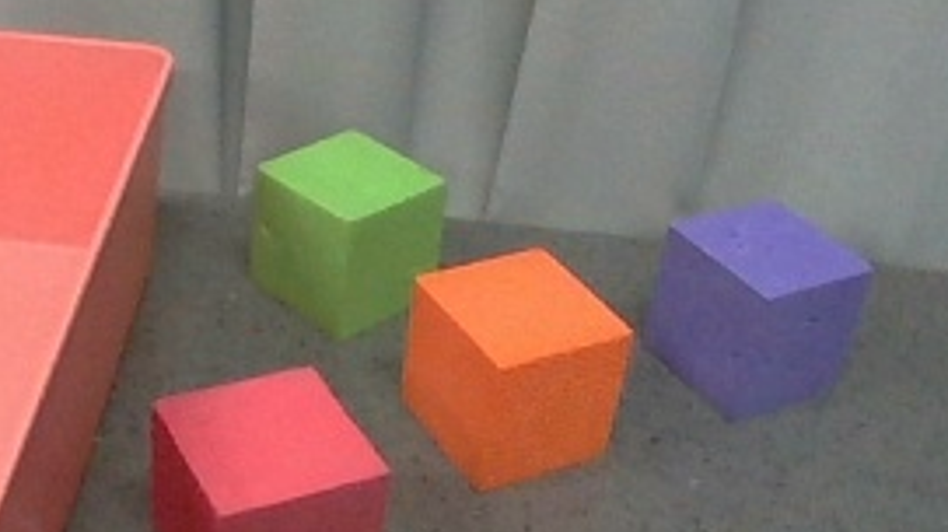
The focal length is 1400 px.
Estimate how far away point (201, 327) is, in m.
0.609
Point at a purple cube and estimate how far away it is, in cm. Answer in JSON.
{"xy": [757, 309], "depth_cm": 54.5}
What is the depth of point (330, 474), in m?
0.437
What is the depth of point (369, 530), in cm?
45.2
